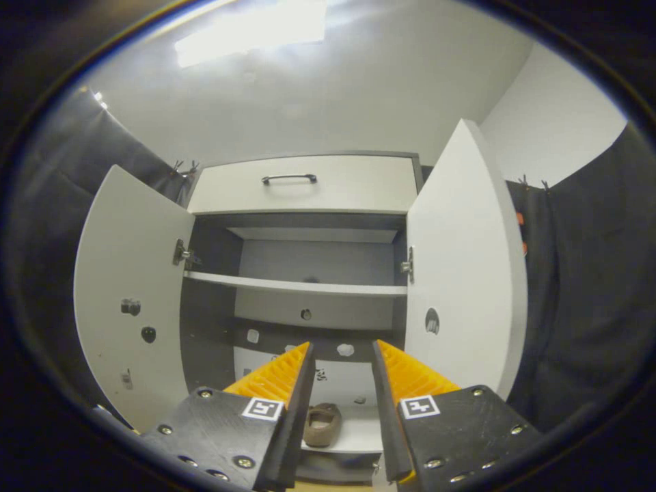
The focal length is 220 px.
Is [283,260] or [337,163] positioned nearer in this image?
[337,163]

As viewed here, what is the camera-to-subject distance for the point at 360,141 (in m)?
1.692

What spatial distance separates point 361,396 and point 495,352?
2.001ft

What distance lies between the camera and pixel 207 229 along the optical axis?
48.1cm

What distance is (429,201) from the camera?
25.0cm

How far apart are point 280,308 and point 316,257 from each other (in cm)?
20.7

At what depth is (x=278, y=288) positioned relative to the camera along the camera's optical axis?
1.283ft

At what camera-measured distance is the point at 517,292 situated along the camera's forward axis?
0.089 m

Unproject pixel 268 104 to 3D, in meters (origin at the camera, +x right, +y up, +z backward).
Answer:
(-0.483, 1.248, -1.333)

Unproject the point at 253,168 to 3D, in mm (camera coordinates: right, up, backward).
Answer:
(-166, 194, -438)

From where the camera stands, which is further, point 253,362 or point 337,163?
point 253,362

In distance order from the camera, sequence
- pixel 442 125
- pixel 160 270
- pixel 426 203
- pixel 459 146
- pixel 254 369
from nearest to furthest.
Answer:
pixel 459 146, pixel 426 203, pixel 160 270, pixel 254 369, pixel 442 125

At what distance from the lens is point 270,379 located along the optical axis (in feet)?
0.295

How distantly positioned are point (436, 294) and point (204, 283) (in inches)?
20.16

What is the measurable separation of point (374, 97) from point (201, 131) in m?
1.554

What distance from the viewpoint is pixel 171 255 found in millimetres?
359

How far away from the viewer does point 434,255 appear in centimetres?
23.0
